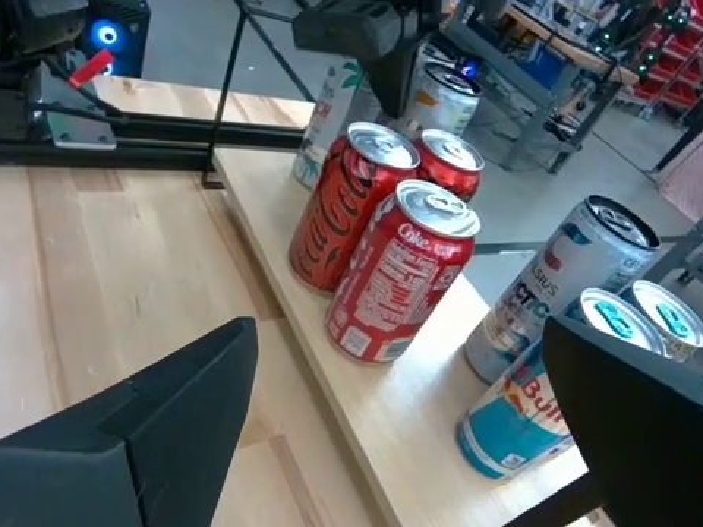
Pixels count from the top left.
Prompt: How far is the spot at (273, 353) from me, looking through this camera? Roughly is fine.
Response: 374mm from the camera.

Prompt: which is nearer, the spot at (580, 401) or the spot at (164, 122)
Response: The spot at (580, 401) is nearer.

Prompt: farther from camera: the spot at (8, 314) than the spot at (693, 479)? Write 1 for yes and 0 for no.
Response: 1

